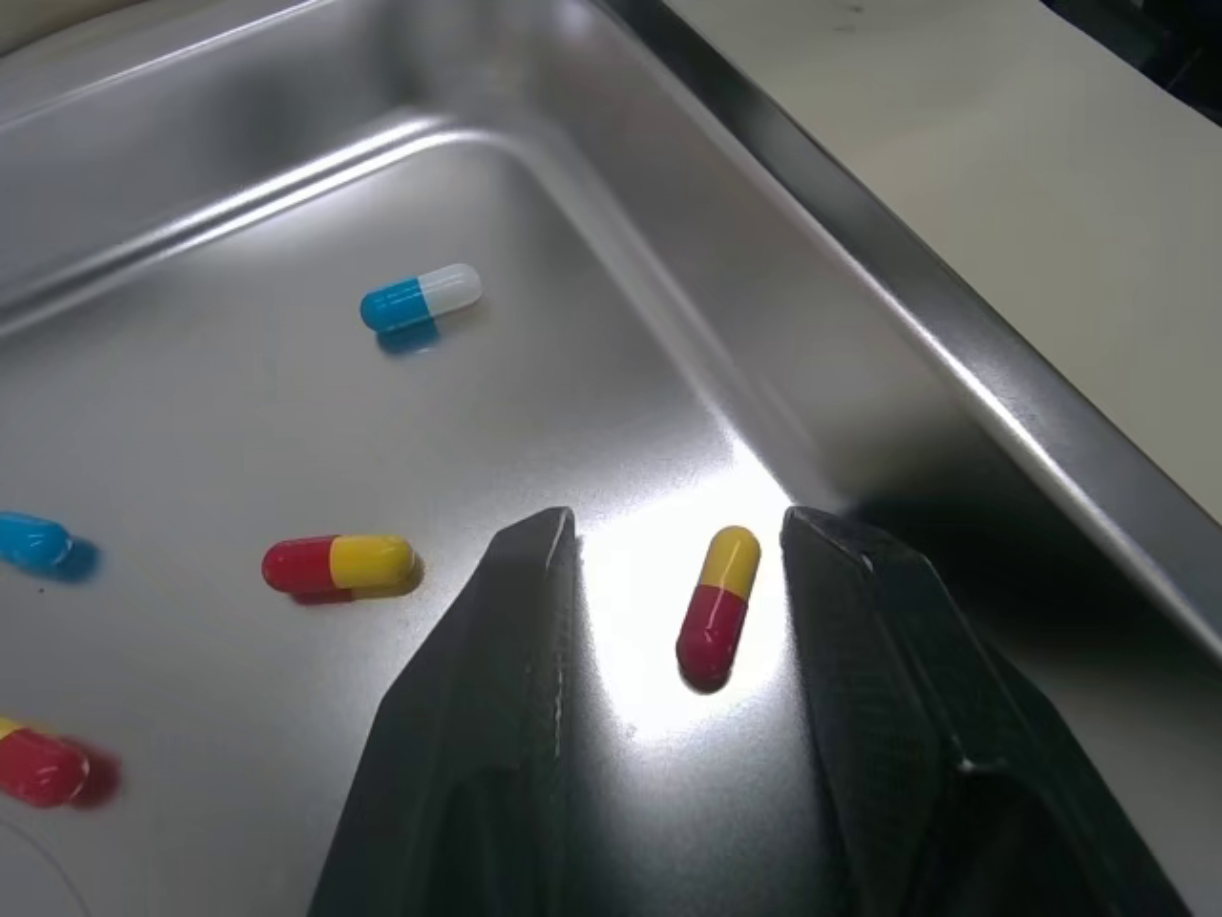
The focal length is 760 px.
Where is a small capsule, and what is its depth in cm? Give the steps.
Pixel: (711, 631)
Edges: (696, 684), (737, 527)
Size in the image = sqrt((737 - 696)**2 + (684 - 527)**2) = 162 px
Real size ~ 2.2 cm
Depth = focal length * real size / size in the image = 760 * 2.2 / 162 = 10.3 cm
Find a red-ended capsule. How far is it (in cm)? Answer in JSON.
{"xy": [44, 772], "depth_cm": 9.2}
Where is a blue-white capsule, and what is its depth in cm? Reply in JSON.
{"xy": [35, 545], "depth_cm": 10.6}
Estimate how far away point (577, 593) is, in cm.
10.3
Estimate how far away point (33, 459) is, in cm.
12.1
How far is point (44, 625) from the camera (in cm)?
10.8
